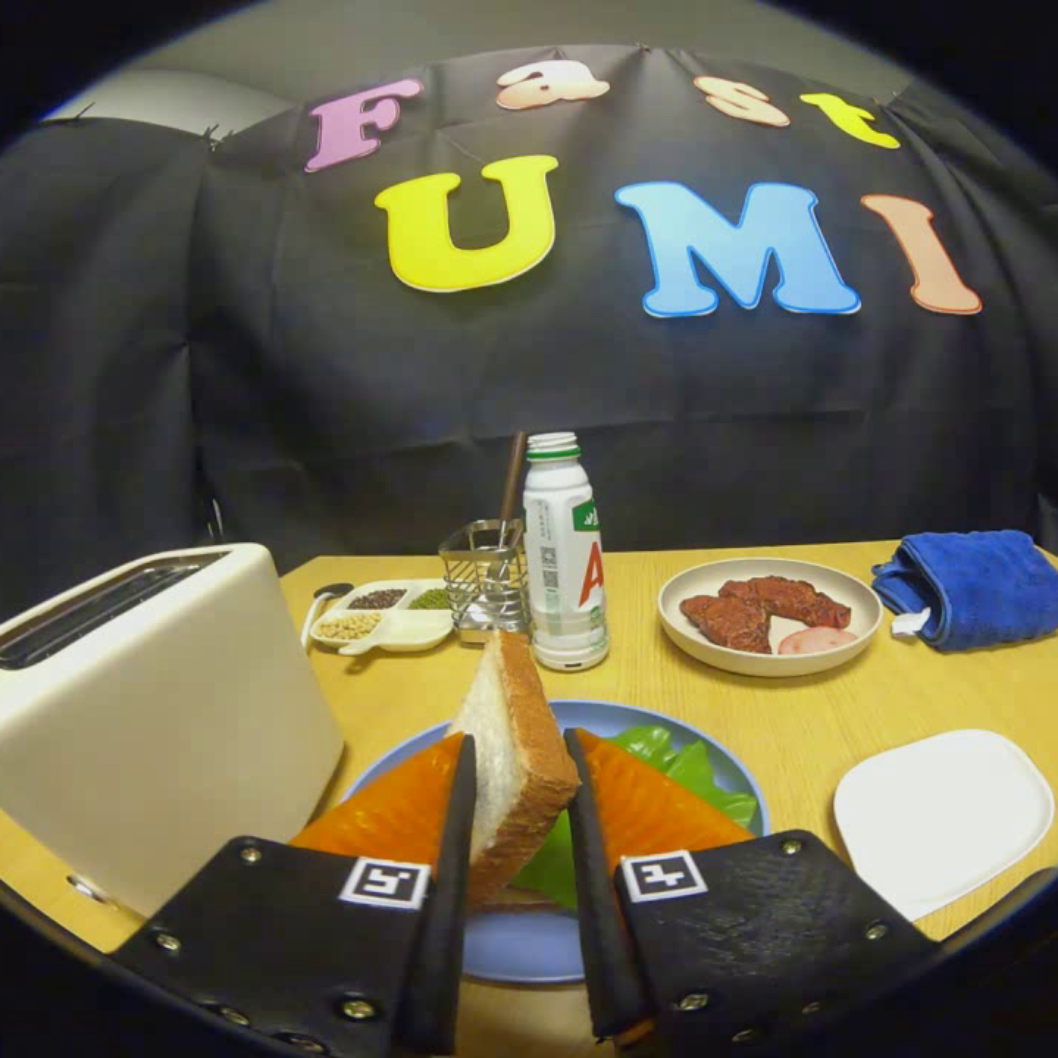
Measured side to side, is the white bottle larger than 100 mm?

no

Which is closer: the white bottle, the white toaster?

white toaster

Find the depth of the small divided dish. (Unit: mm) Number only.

515

